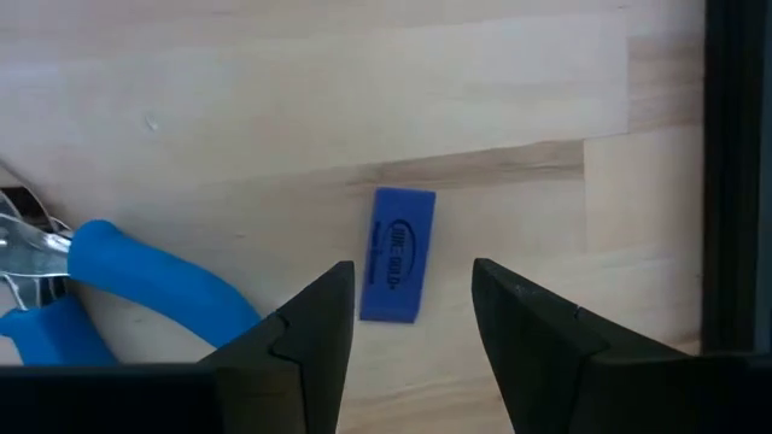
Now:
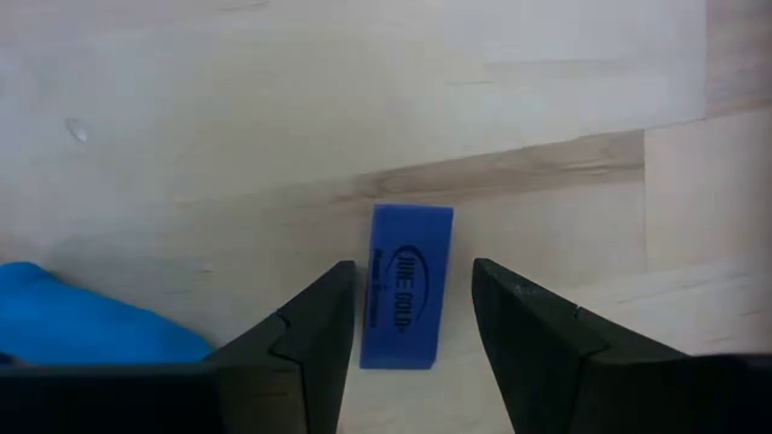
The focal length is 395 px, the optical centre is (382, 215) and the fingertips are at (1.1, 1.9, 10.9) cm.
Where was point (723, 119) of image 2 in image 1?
[644, 134]
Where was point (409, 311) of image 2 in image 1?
[399, 272]
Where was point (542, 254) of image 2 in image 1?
[503, 233]
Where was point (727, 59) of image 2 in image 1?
[645, 88]
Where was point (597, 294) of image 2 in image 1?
[545, 267]
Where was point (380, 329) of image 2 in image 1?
[376, 286]
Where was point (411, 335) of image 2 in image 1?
[400, 292]
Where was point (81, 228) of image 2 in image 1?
[146, 196]
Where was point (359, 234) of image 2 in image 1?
[362, 211]
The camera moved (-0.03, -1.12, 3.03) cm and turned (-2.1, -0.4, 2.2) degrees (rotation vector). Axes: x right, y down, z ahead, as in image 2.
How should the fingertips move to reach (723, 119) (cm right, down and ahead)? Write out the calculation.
Same point in image 1: (644, 134)
Lens distortion: small
Corrected for the turn = (644, 134) rotated by (2.1, 0.4, -2.2) degrees = (647, 108)
Disparity in x = 647 - 723 = -76 px
Pixels from centre = 647 - 382 = 265 px
Depth = (focal length · move right - pixels from centre · move ahead) / disparity = (395 · (-0.03) - 265 · 3.03) / (-76) = (-11.85 - 802.95) / (-76) = -814.8 / (-76) = 10.7 cm
Right of the camera ≈ 9.4 cm
Down from the camera ≈ -2.6 cm
Offset = (right, down, depth) - fingertips = (9.4, -2.6, 10.7) - (1.1, 1.9, 10.9) = (8.3, -4.5, -0.2) cm
Between the fingers? no
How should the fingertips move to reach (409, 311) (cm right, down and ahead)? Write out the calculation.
Same point in image 1: (399, 272)
Lens distortion: small
Corrected for the turn = (399, 272) rotated by (2.1, 0.4, -2.2) degrees = (404, 257)
Disparity in y = 257 - 311 = -54 px
Pixels from centre = 257 - 215 = 42 px
Depth = (focal length · move down - pixels from centre · move ahead) / disparity = (395 · (-1.12) - 42 · 3.03) / (-54) = (-442.4 - 127.26) / (-54) = -569.66 / (-54) = 10.5 cm
Right of the camera = (x - centre x) · depth / focal length = (409 - 382) · 10.5 / 395 = 0.7 cm
Down from the camera = (y - centre y) · depth / focal length = (311 - 215) · 10.5 / 395 = 2.6 cm
Offset = (right, down, depth) - fingertips = (0.7, 2.6, 10.5) - (1.1, 1.9, 10.9) = (-0.4, 0.7, -0.4) cm
Between the fingers? yes
